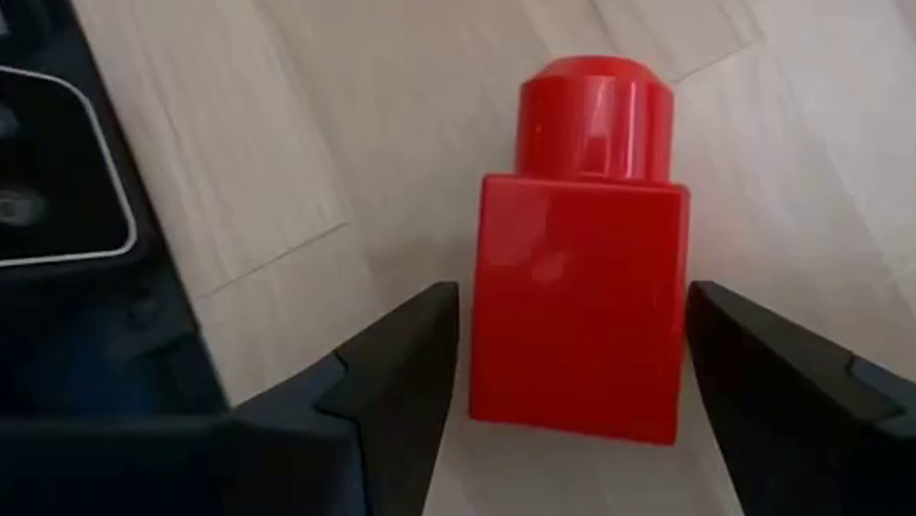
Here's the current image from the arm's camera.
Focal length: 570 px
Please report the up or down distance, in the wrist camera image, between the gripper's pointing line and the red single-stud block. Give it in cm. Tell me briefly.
2 centimetres up in the wrist view.
